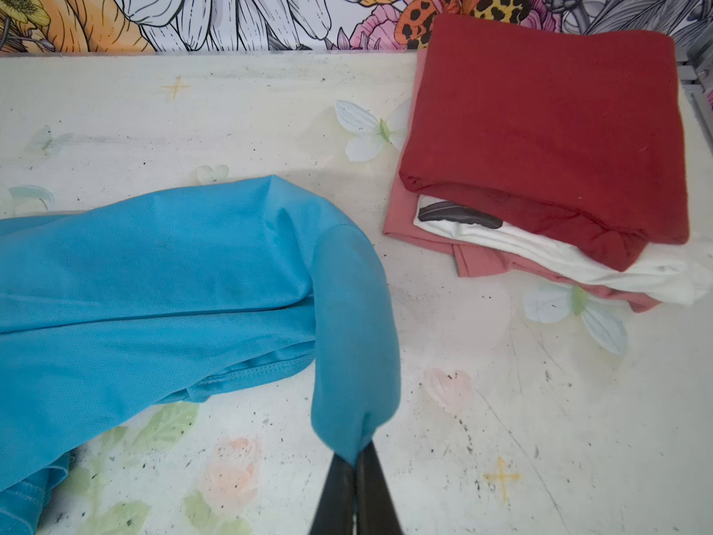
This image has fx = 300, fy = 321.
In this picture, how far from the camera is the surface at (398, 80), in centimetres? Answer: 35.8
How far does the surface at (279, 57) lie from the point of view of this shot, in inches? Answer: 14.8
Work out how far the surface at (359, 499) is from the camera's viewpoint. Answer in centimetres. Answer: 6.4
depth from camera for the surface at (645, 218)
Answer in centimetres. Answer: 23.2
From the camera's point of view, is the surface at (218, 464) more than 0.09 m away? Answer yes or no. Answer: yes
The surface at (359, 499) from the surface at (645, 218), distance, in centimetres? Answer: 28.9
